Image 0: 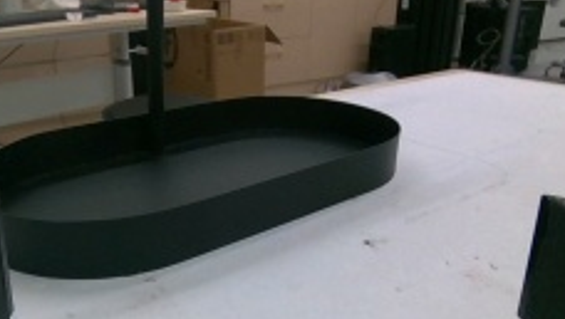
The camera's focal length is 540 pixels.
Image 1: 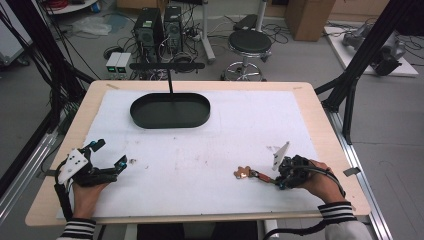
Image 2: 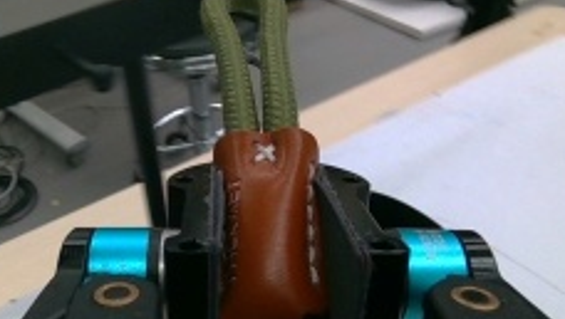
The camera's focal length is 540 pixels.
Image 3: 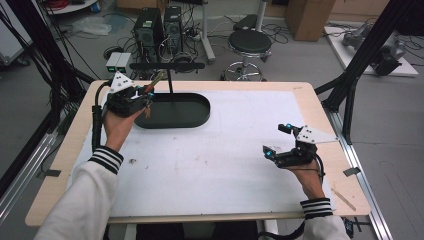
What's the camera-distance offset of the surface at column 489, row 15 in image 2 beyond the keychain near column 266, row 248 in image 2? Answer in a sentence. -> The camera's distance to the surface at column 489, row 15 in image 2 is greater than its distance to the keychain near column 266, row 248 in image 2 by 132.8 cm.
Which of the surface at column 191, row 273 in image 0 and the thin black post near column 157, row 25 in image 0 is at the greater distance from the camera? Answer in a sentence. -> Given the surface at column 191, row 273 in image 0 and the thin black post near column 157, row 25 in image 0, the farther one from the lens is the thin black post near column 157, row 25 in image 0.
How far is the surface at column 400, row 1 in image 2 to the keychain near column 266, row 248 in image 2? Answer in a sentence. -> The surface at column 400, row 1 in image 2 and the keychain near column 266, row 248 in image 2 are 249.9 cm apart.
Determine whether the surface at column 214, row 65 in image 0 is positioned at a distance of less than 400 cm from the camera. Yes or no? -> yes
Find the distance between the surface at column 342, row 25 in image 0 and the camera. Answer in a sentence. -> The surface at column 342, row 25 in image 0 lies at roughly 335.0 cm from the camera.
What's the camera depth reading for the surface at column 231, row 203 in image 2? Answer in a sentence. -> The distance from the camera to the surface at column 231, row 203 in image 2 comes out to 9.5 cm.
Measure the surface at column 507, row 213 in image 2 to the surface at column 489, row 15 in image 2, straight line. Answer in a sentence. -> Measured point to point, the surface at column 507, row 213 in image 2 and the surface at column 489, row 15 in image 2 are 115.4 cm apart.
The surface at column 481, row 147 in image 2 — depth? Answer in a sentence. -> Seen from the camera, the surface at column 481, row 147 in image 2 lies at a depth of 45.4 cm.
